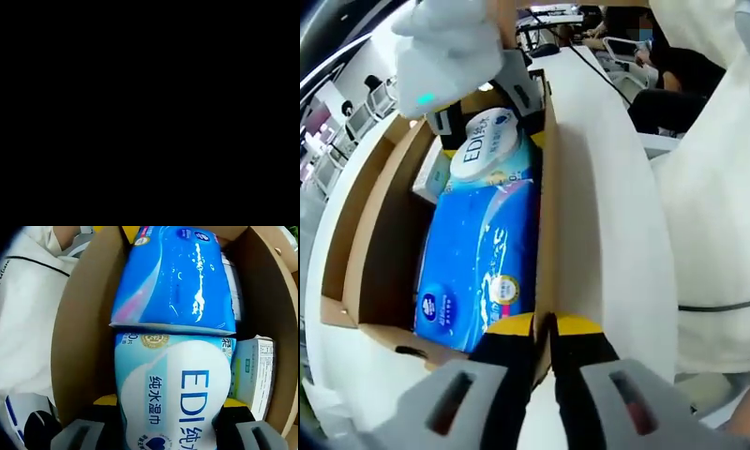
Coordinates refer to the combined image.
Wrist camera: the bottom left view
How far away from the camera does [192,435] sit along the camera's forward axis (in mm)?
60

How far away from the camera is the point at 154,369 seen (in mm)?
69

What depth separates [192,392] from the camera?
0.210 ft

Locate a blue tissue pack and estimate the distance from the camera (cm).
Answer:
[176, 276], 7.7 cm

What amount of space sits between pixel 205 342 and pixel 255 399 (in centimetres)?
6.7

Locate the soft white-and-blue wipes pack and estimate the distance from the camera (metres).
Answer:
(170, 397), 0.065 metres

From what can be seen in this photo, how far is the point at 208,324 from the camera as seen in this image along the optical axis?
7.3 cm

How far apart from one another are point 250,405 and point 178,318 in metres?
0.091

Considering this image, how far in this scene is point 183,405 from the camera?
0.209ft

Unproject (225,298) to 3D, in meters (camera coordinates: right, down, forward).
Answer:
(0.058, -0.032, 0.074)

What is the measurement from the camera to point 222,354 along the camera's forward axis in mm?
66

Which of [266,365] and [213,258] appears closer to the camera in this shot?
[266,365]

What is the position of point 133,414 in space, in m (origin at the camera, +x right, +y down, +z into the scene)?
(-0.012, 0.051, 0.067)

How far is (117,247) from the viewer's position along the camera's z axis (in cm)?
9.1

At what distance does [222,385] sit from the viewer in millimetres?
63

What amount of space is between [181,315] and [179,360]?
29 mm

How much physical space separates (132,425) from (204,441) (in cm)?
5.7
